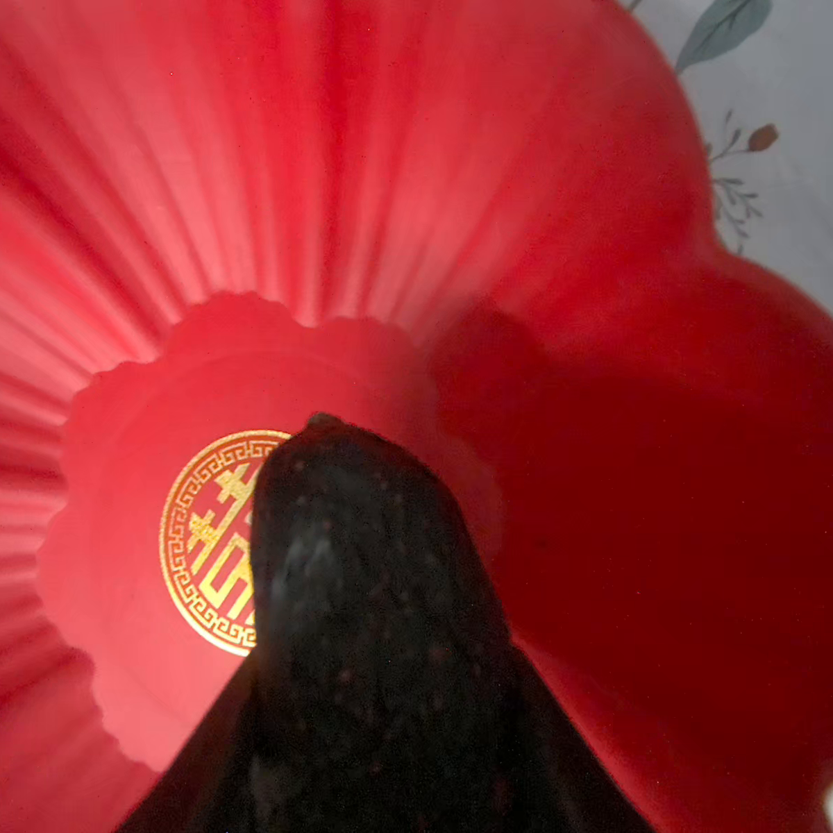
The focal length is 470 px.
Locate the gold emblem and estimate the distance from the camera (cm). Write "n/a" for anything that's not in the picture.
(209, 539), 13.4 cm
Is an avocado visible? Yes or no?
Yes.
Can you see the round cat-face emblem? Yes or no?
No.
